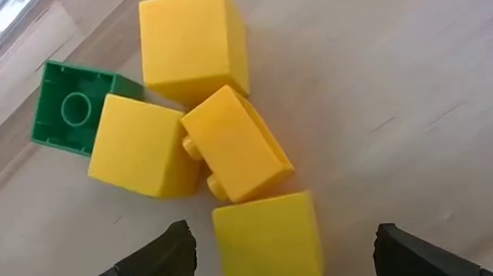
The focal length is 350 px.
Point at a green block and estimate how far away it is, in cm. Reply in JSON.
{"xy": [76, 86], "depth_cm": 13.4}
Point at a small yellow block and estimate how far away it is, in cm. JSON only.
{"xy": [141, 161], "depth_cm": 11.6}
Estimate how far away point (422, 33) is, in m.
0.12
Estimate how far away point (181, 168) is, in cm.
12.3
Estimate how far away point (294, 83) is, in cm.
13.5
